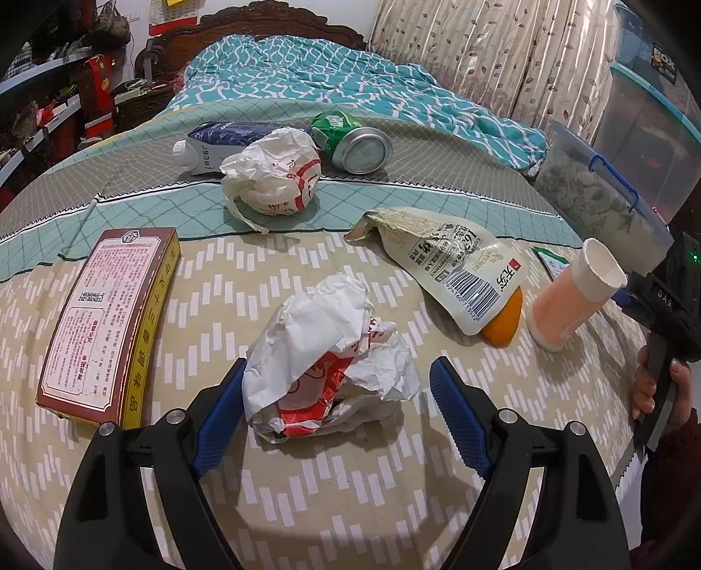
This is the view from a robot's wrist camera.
Estimate how far the surface at (x=440, y=360) lies from the crumpled paper wrapper at (x=328, y=354) in the physical scene.
Answer:
5.1 cm.
Seen from the camera, which is farther off, the pouch at (x=455, y=268) or the surface at (x=368, y=147)?
Answer:
The surface at (x=368, y=147).
Measure the straight-line distance from the pouch at (x=455, y=268) to the bed at (x=350, y=504).
Answer:
15.3 cm.
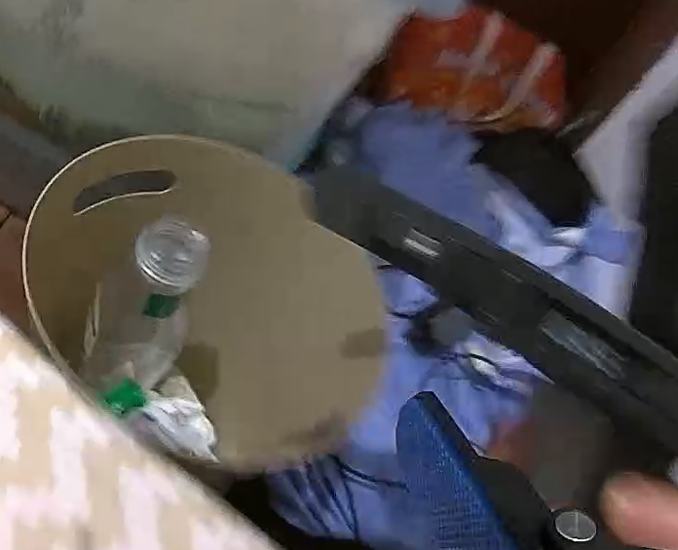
Estimate how far the bin at (x=302, y=278) lies from the bottle at (x=151, y=299) in the physical scene.
Answer:
10.8 cm.
Seen from the camera, which is farther off, the bottle at (x=151, y=299) or the surface at (x=122, y=461)?
Answer:
The bottle at (x=151, y=299).
Measure the straight-line distance from the surface at (x=198, y=79) to the surface at (x=209, y=508).
Answer:
27.1 cm.
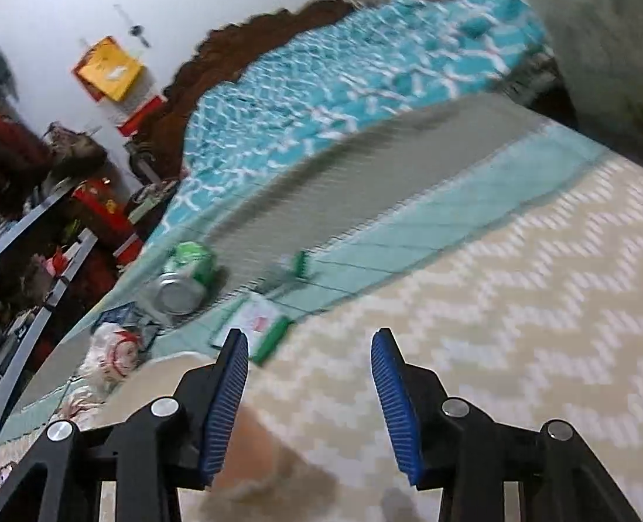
Estimate how far the packet at (x=263, y=324) lies from the surface at (x=584, y=399) in the physical scene.
Answer:
24.7 cm.
Seen from the camera, which is farther off, the surface at (x=36, y=106) or the green can at (x=187, y=277)?
Answer:
The surface at (x=36, y=106).
Measure the straight-line distance from the surface at (x=446, y=164) to the green can at (x=187, y=277).
Answer:
30.1 cm.
